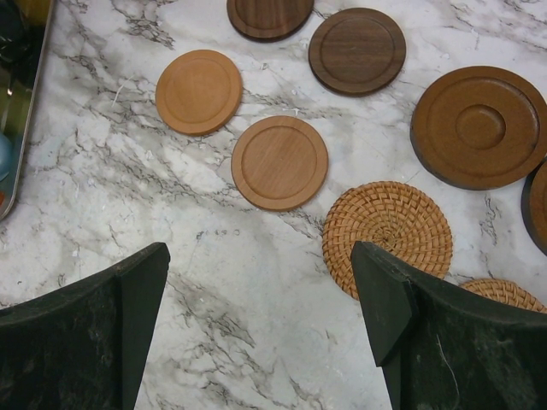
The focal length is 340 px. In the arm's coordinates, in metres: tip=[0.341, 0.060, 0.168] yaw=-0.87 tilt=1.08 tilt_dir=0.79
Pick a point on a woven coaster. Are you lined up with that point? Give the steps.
Woven coaster: pixel (391, 215)
Spot straight below the gripper: (291, 259)
Gap right in the image ≈ 0.088 m
Gap up in the image ≈ 0.036 m
Image right, in the arm's axes = (cos(yaw), sin(yaw)) = (cos(-0.87), sin(-0.87)) = (0.645, -0.764)
Image up, in the arm's axes = (-sin(yaw), cos(yaw)) = (0.764, 0.645)
Move = gap right × image right + gap up × image up = 0.088 × (0.645, -0.764) + 0.036 × (0.764, 0.645) = (0.084, -0.044) m
Goal = tip + move = (0.341, 0.060) + (0.084, -0.044) = (0.425, 0.016) m
Length of the move = √(0.084² + (-0.044)²) = 0.095 m
Lined up (within 0.02 m)? 0.095 ≥ 0.02, so no
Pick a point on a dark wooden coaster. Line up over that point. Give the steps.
Dark wooden coaster: pixel (357, 49)
Spot straight below the gripper: (291, 259)
Gap right in the image ≈ 0.067 m
Gap up in the image ≈ 0.194 m
Image right, in the arm's axes = (cos(yaw), sin(yaw)) = (cos(-0.87), sin(-0.87)) = (0.645, -0.764)
Image up, in the arm's axes = (-sin(yaw), cos(yaw)) = (0.764, 0.645)
Move = gap right × image right + gap up × image up = 0.067 × (0.645, -0.764) + 0.194 × (0.764, 0.645) = (0.191, 0.074) m
Goal = tip + move = (0.341, 0.060) + (0.191, 0.074) = (0.532, 0.134) m
Length of the move = √(0.191² + 0.074²) = 0.205 m
Lined up before the move (within 0.02 m)? 0.205 ≥ 0.02, so no
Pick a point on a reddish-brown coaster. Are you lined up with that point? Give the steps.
Reddish-brown coaster: pixel (200, 87)
Spot straight below the gripper: (291, 259)
Gap right in the image ≈ -0.087 m
Gap up in the image ≈ 0.169 m
Image right, in the arm's axes = (cos(yaw), sin(yaw)) = (cos(-0.87), sin(-0.87)) = (0.645, -0.764)
Image up, in the arm's axes = (-sin(yaw), cos(yaw)) = (0.764, 0.645)
Move = gap right × image right + gap up × image up = -0.087 × (0.645, -0.764) + 0.169 × (0.764, 0.645) = (0.073, 0.175) m
Goal = tip + move = (0.341, 0.060) + (0.073, 0.175) = (0.414, 0.235) m
Length of the move = √(0.073² + 0.175²) = 0.190 m
Lined up (within 0.02 m)? 0.190 ≥ 0.02, so no
